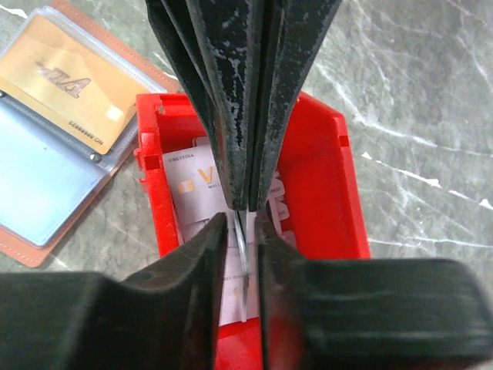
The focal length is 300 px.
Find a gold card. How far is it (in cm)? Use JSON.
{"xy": [50, 72], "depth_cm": 19.6}
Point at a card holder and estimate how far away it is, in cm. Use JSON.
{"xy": [51, 173], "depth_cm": 19.3}
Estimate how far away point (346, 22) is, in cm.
30.1
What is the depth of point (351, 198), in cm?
18.1
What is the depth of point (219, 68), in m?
0.072
